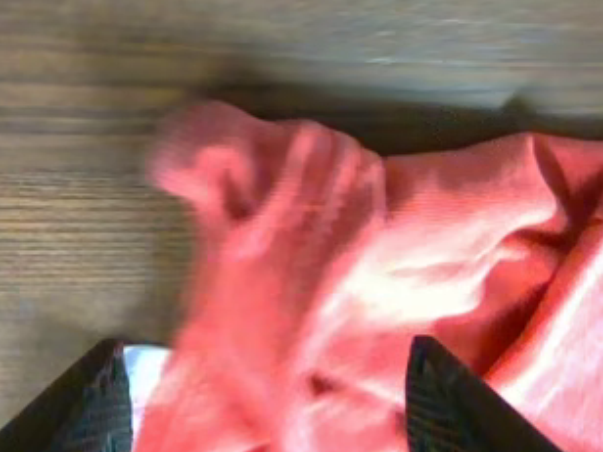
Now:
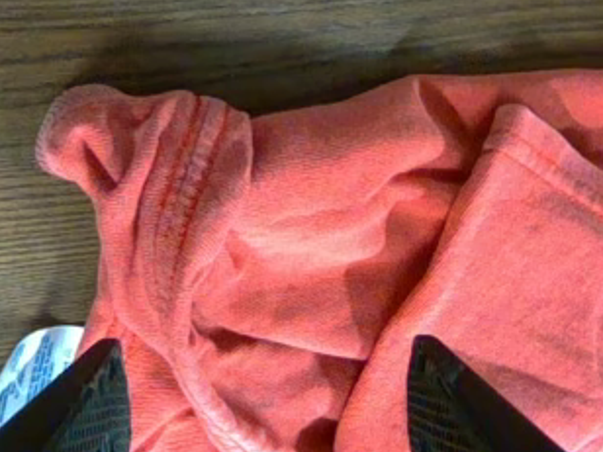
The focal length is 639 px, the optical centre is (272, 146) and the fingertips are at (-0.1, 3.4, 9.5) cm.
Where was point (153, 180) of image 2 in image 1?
[288, 215]
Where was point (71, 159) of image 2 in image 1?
[198, 182]
